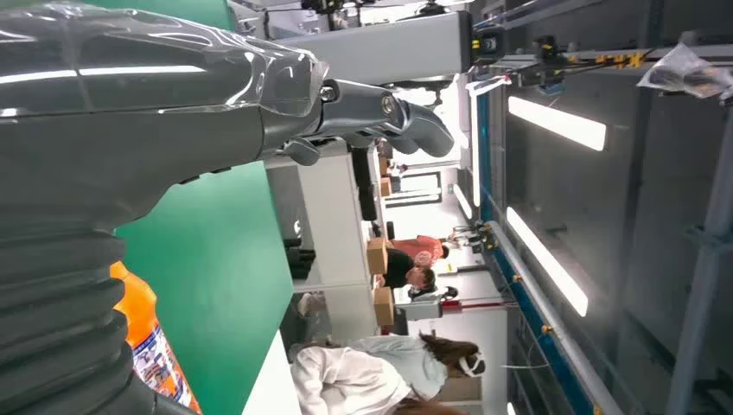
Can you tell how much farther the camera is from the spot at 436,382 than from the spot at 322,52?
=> Roughly 0.89 metres.
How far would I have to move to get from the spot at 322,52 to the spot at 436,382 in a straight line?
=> 1.92 metres
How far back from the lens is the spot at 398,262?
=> It's roughly 2.93 metres from the lens.
